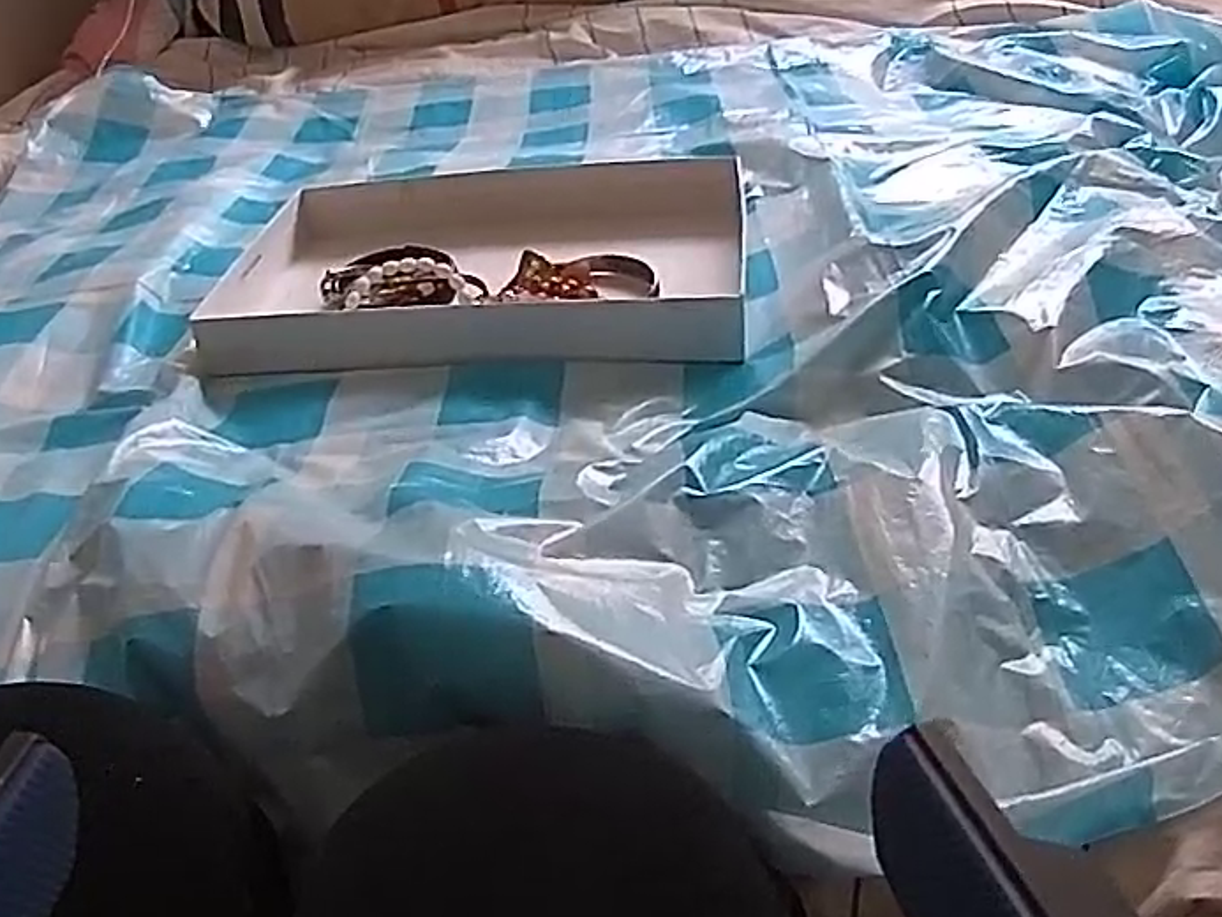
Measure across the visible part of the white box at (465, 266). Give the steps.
True size ≈ 30.1 cm
Edge pixels: (231, 272), (742, 259)
Size in the image = √((742 − 231)² + (272 − 259)²) = 511 px
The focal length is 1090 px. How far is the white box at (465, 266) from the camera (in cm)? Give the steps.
Distance = focal length × true size ÷ size in the image = 1090 × 30.1 ÷ 511 = 64.2 cm
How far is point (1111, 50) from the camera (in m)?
0.777
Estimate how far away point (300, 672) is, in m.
0.325
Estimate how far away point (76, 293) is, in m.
0.675
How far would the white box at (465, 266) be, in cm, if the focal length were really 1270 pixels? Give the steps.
Distance = focal length × true size ÷ size in the image = 1270 × 30.1 ÷ 511 = 74.8 cm
